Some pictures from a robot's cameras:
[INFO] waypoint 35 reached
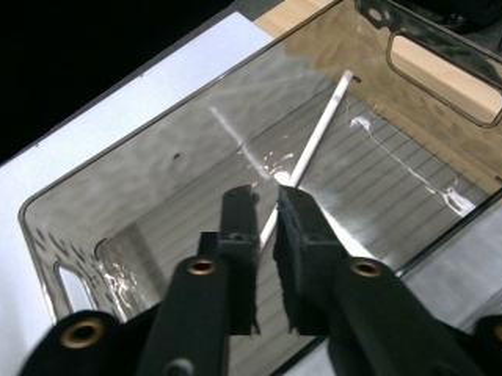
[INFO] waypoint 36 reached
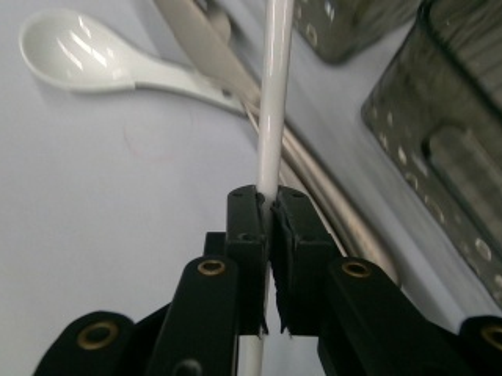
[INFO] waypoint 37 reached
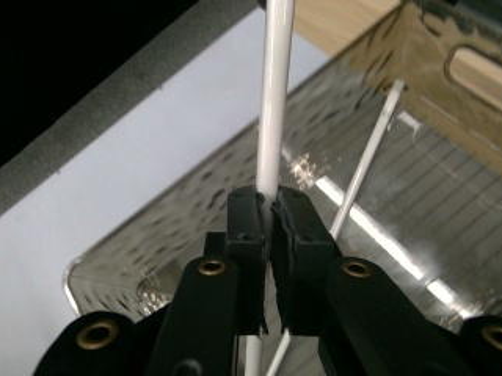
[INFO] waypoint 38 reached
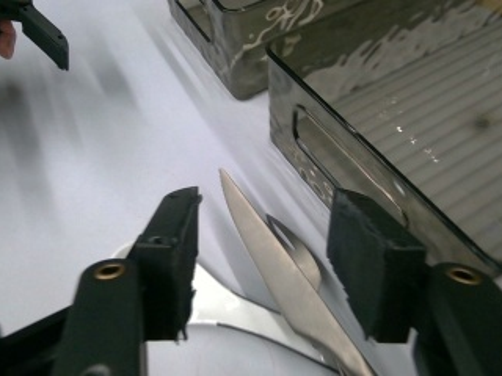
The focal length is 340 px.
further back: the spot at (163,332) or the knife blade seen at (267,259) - the knife blade seen at (267,259)
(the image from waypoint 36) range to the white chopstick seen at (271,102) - 3.5 in
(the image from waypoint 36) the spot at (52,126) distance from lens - 7.4 in
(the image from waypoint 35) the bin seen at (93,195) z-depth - 8.6 in
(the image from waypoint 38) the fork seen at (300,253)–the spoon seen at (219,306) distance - 2.1 in
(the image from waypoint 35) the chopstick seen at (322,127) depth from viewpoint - 10.5 in
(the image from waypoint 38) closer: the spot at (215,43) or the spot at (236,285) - the spot at (236,285)
